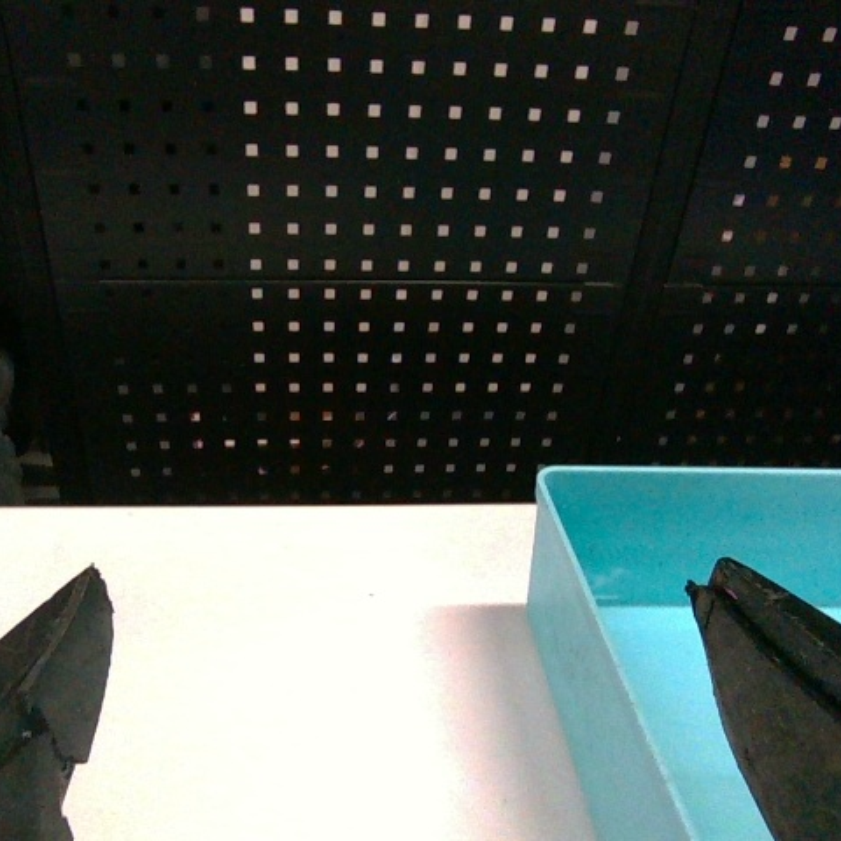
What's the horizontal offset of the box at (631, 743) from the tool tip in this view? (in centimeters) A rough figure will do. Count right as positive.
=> 10
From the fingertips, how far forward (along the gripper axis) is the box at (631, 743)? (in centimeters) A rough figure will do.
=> 9
